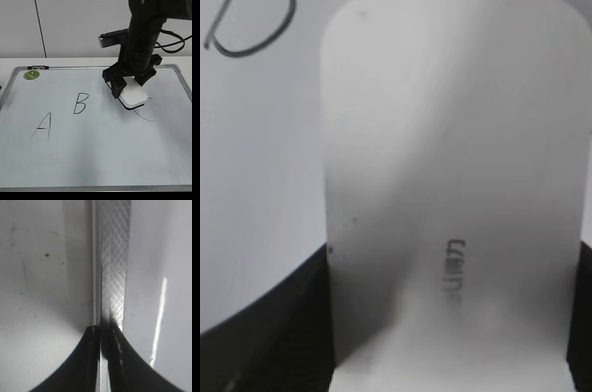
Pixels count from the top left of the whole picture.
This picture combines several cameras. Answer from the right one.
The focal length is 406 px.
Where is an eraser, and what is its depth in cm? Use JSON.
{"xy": [453, 159], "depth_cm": 9.7}
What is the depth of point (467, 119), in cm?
9.5
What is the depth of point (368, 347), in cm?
10.3
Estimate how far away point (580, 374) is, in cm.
9.7
